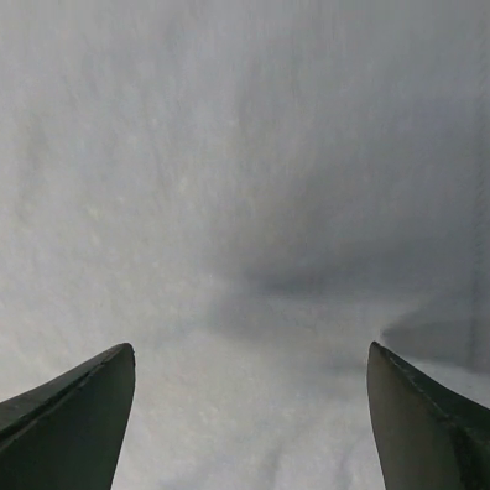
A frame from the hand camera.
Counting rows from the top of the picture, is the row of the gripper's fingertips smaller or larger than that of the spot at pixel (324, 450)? The row number is smaller for the gripper's fingertips.
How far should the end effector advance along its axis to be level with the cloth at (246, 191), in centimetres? Close to 3.9 centimetres.
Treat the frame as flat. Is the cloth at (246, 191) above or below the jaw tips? The cloth at (246, 191) appears above the jaw tips in the frame.
